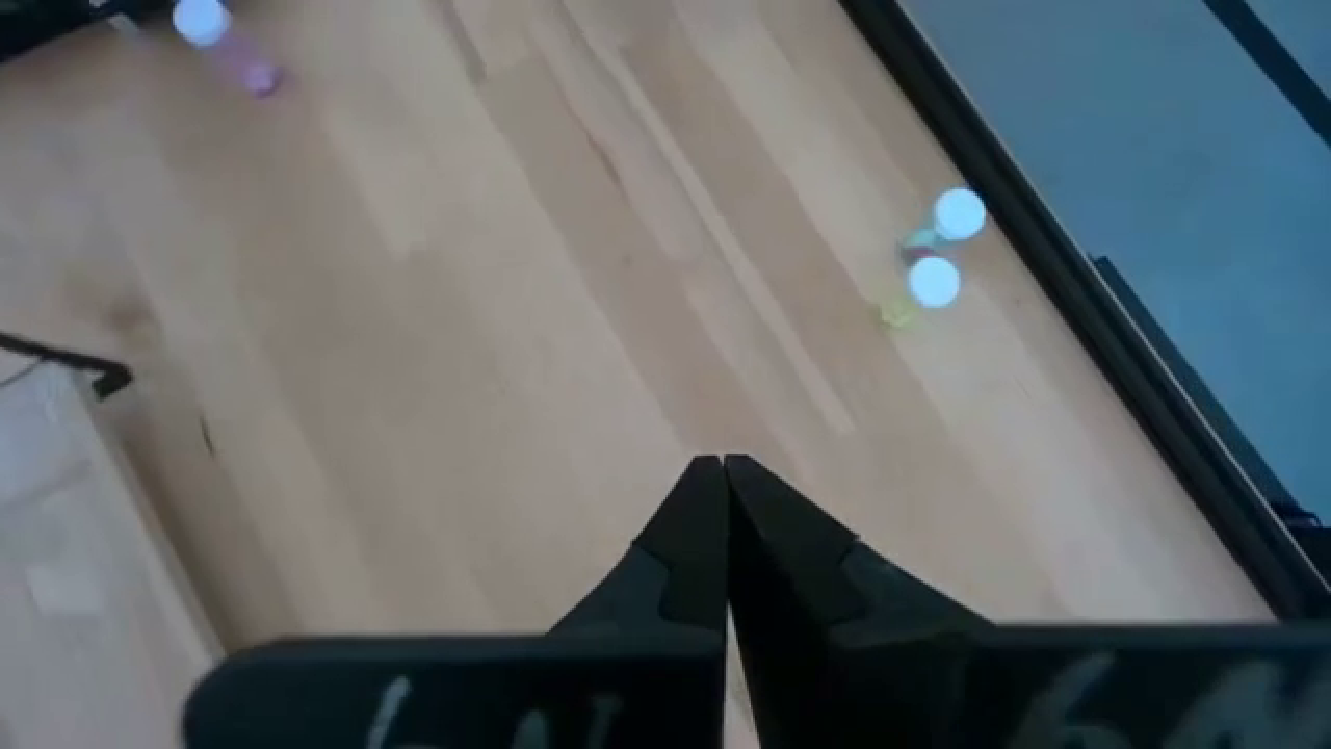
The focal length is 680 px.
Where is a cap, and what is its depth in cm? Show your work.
Pixel: (930, 277)
Edges: (907, 281), (959, 281)
Apparent size = 959 - 907 = 52 px
Actual size ≈ 2.7 cm
Depth = focal length * actual size / apparent size = 680 * 2.7 / 52 = 35.3 cm
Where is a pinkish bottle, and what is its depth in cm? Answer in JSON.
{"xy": [200, 30], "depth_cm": 37.3}
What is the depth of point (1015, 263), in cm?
41.6
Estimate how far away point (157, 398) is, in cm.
39.8
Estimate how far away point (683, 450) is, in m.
0.396
